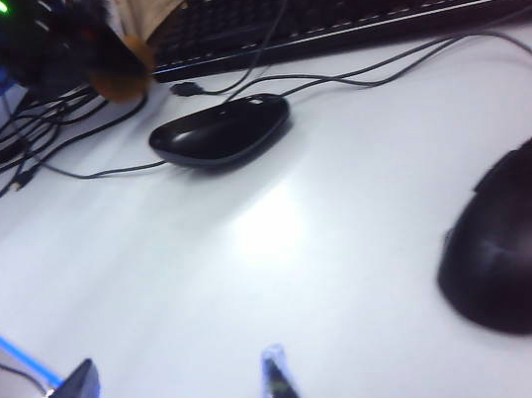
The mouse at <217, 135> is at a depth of 13 inches.
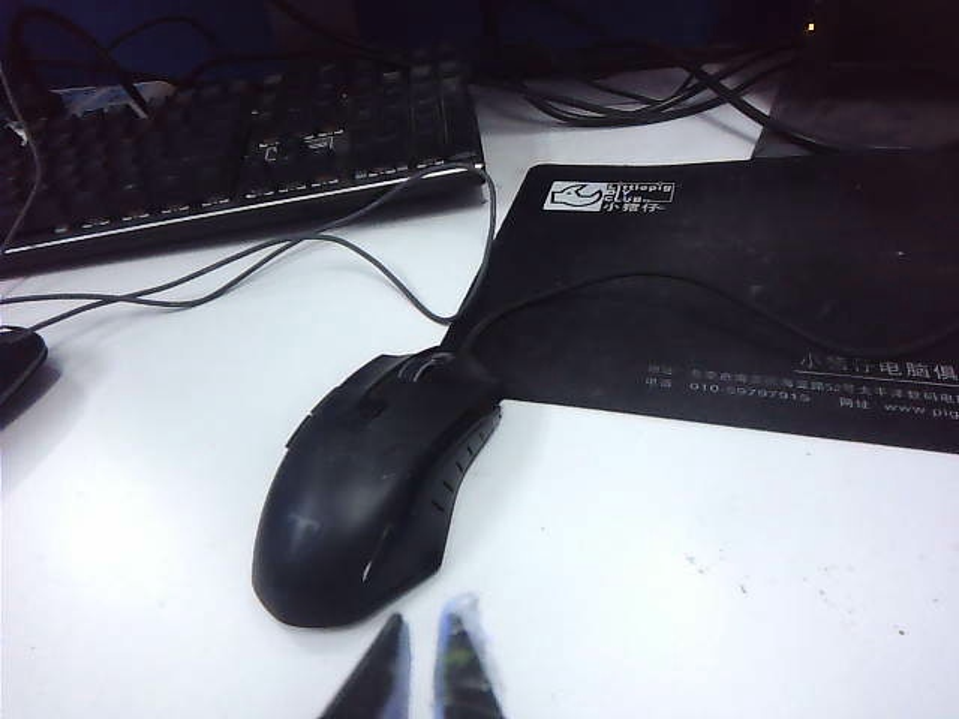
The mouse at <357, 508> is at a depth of 9 inches.
